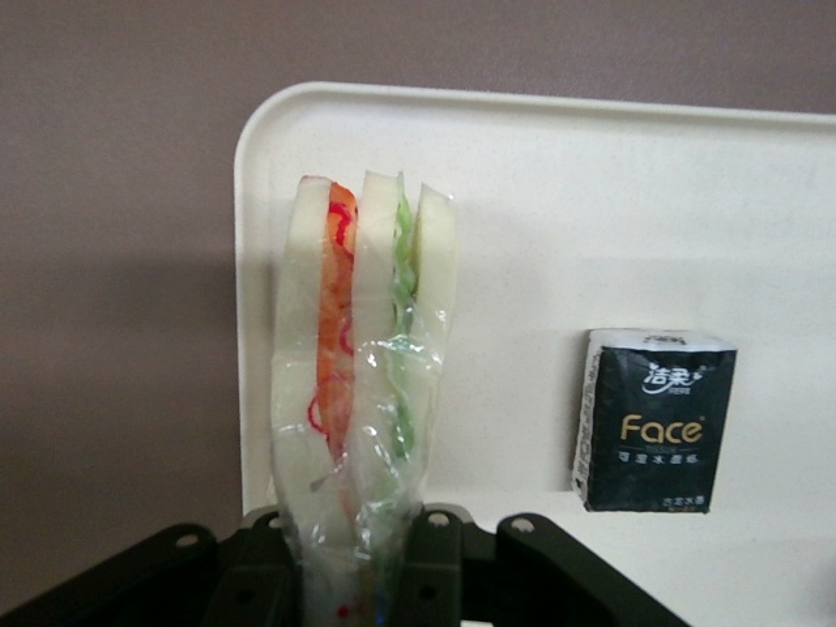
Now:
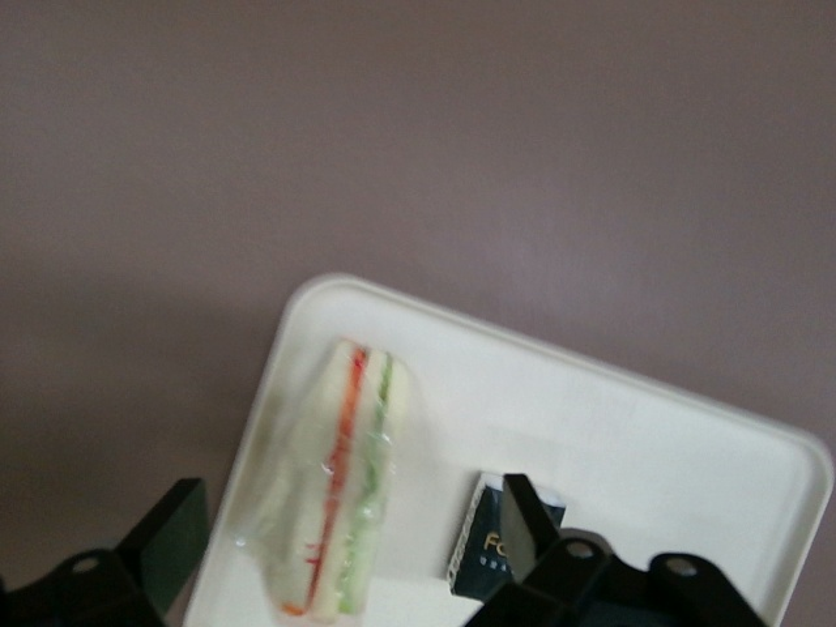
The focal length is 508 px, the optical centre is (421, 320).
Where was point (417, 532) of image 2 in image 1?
[515, 437]
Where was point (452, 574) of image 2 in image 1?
[581, 482]
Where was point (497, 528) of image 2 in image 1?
[635, 405]
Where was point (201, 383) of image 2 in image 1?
[157, 308]
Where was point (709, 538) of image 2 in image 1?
out of view
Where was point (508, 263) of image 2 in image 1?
out of view
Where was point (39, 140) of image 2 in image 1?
out of view
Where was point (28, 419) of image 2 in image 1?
out of view
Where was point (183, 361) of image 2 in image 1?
[121, 284]
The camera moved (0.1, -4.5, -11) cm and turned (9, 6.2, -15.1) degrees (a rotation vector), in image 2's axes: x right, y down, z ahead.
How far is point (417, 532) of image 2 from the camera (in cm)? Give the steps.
Match in image 1: (515, 437)
Lens distortion: small
Without the rotation = (515, 437) rotated by (-9, -6.2, 15.1) degrees = (417, 537)
Parallax in y = 537 - 532 = 5 px, too small to triangulate
Depth ≈ 32.8 cm
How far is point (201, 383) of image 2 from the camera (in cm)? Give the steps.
Match in image 1: (157, 308)
Lens distortion: small
Without the rotation = (157, 308) rotated by (-9, -6.2, 15.1) degrees = (87, 309)
Parallax in x = 87 - 201 = -114 px
Pixels from centre = 87 - 421 = -334 px
Depth = (focal length × move right - pixels from centre × move ahead) / parallax = (508 × 0.1 - (-334) × (-11)) / (-114) = (50.8 - 3674) / (-114) = -3623.2 / (-114) = 31.8 cm
